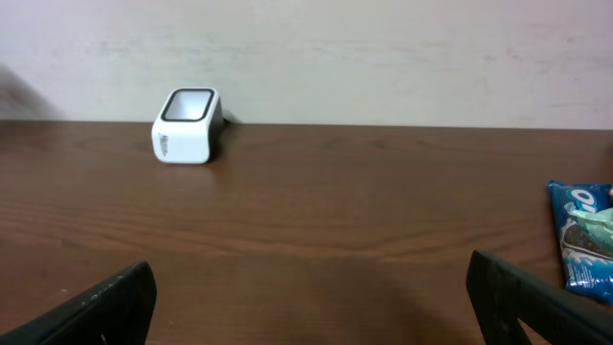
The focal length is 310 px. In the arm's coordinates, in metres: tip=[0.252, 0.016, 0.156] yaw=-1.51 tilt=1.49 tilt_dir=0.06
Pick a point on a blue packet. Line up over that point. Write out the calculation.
Blue packet: at (586, 255)
Spot straight below the gripper: below the picture
Gap right in the picture ≈ 0.265 m
Gap up in the picture ≈ 0.151 m
Picture right, in the arm's axes = (cos(yaw), sin(yaw)) = (cos(-1.51), sin(-1.51)) = (0.061, -0.998)
Picture up, in the arm's axes = (-sin(yaw), cos(yaw)) = (0.998, 0.061)
Move = gap right × picture right + gap up × picture up = 0.265 × (0.061, -0.998) + 0.151 × (0.998, 0.061) = (0.167, -0.255) m
Target = tip + move = (0.252, 0.016) + (0.167, -0.255) = (0.419, -0.239) m
Length of the move = √(0.167² + (-0.255)²) = 0.305 m
Already lined up (within 0.02 m)? 0.305 ≥ 0.02, so no
